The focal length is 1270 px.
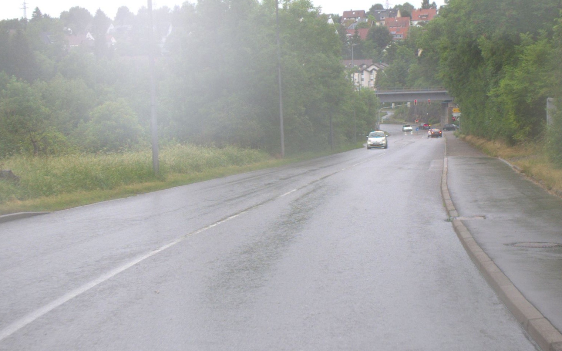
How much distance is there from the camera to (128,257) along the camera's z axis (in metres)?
14.8

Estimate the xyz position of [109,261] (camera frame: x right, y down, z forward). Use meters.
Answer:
(-2.02, 1.01, 14.90)

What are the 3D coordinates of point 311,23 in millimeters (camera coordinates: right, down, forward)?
(1845, -9200, 77280)

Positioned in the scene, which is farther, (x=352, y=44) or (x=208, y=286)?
(x=352, y=44)

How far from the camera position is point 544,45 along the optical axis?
2105 inches

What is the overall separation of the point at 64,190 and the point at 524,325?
66.0ft

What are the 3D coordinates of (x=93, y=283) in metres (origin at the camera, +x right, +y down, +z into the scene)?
(-1.89, 1.08, 12.74)

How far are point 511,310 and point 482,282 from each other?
85.1 inches

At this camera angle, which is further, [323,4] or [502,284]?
[323,4]

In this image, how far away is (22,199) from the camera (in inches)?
1020

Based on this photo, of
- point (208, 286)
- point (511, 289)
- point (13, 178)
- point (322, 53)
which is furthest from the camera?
point (322, 53)

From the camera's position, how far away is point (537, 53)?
5755 cm

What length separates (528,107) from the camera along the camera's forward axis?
181ft

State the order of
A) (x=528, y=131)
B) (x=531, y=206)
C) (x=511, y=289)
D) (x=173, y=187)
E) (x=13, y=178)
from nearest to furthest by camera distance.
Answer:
(x=511, y=289) → (x=531, y=206) → (x=13, y=178) → (x=173, y=187) → (x=528, y=131)

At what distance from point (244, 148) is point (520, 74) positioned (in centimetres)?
1244

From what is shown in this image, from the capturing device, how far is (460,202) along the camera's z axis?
24.2 meters

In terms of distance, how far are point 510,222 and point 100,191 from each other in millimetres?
14442

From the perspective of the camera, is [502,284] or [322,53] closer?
[502,284]

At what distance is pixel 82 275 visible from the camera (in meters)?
13.4

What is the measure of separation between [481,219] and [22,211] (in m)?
7.93

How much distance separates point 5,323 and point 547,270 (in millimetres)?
5488

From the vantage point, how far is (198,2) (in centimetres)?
6918

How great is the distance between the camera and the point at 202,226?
20.2m
